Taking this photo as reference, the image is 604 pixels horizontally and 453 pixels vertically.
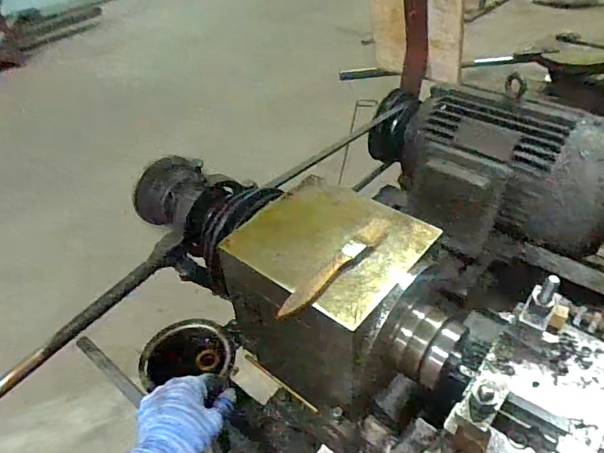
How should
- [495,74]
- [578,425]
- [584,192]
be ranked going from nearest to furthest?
[578,425]
[584,192]
[495,74]

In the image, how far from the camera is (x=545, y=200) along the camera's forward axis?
598mm

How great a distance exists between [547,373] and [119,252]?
2.395ft

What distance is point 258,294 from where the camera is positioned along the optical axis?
1.609 feet

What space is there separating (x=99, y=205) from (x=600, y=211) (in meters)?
0.77

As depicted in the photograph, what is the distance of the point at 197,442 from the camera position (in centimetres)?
43.2

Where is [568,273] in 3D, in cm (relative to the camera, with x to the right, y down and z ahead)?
(49.3, 8.7, 83.5)

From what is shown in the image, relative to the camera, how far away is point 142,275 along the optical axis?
0.54 metres

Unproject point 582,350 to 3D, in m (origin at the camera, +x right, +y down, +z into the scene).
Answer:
(0.283, 0.125, 0.453)

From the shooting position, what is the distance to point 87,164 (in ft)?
2.50

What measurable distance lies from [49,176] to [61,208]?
0.06 metres

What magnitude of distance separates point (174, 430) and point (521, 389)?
33.5 centimetres

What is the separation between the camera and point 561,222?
59.7cm

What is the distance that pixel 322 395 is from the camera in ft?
1.59

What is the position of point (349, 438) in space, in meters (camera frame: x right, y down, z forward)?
(0.050, 0.223, 0.469)

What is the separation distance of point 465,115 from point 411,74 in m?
0.29

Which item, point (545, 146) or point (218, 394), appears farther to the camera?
point (545, 146)

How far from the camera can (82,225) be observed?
2.510ft

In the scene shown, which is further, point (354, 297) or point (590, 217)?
point (590, 217)

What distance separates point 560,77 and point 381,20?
24.55 inches

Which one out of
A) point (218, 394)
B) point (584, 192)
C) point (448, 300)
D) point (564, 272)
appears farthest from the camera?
point (564, 272)

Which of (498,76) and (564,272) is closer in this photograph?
(564,272)

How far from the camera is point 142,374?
25.08 inches
